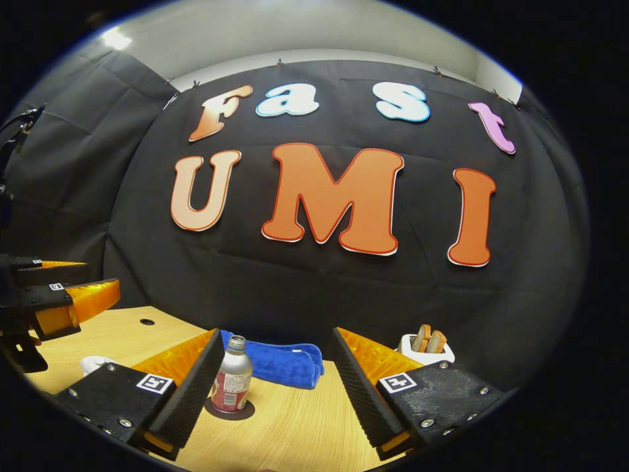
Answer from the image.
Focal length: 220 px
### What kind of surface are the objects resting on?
A light wood-grain tabletop

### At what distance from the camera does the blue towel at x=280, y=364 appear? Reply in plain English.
I'd say 42.7 cm.

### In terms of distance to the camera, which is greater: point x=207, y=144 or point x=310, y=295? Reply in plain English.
Looks like point x=207, y=144.

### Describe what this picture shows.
A wide-angle view past two black and orange gripper fingers shows a bottle, a folded blue cloth and a white toaster-like item on a wooden table, with large letters reading "Fast UMI" on a black backdrop.

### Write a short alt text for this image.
Fisheye view of a gripper over a table with a bottle and a blue cloth, in front of a black curtain with colorful letters.

